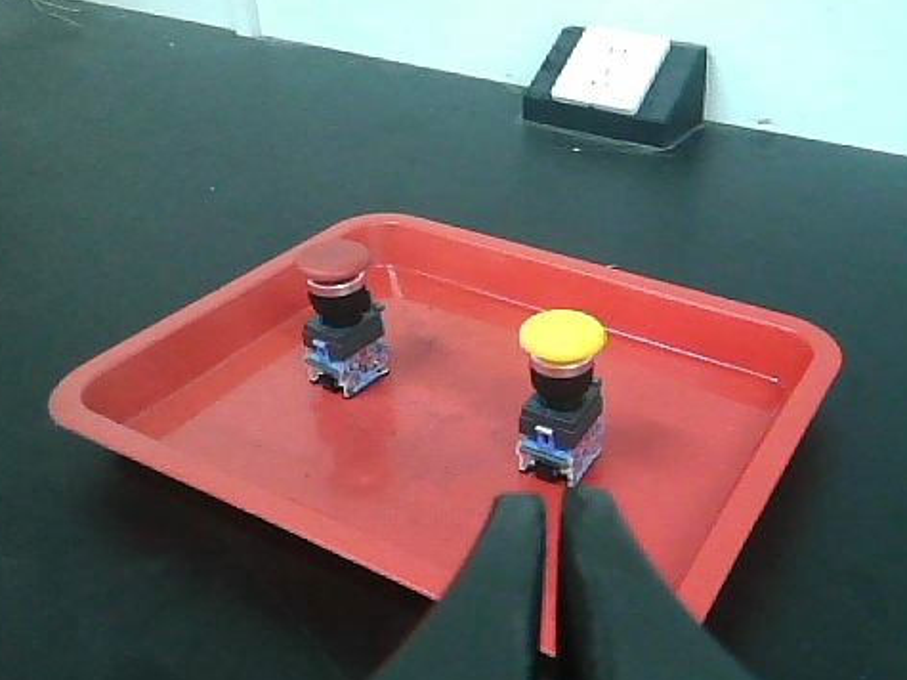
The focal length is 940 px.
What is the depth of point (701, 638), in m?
0.08
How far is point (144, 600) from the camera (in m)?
0.39
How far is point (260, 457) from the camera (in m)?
0.46
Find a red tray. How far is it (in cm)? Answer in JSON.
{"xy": [388, 478], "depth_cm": 44.9}
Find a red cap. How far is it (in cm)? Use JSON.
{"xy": [333, 260], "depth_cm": 47.6}
